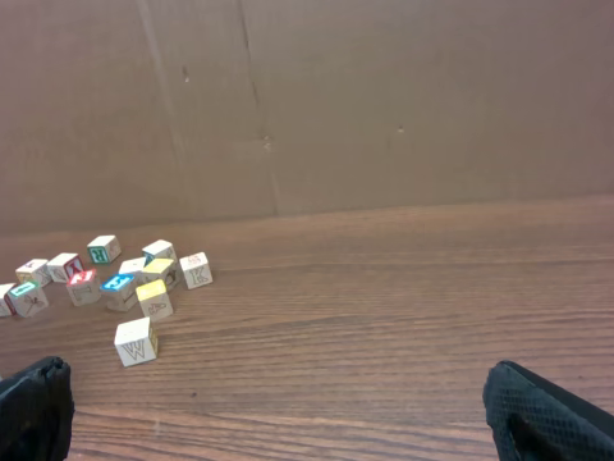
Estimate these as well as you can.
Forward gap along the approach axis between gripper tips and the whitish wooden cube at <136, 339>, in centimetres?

23.0 cm.

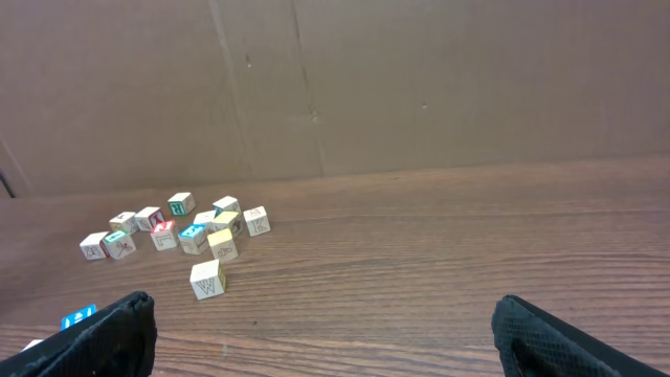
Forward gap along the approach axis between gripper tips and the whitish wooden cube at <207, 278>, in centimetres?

23.0 cm.

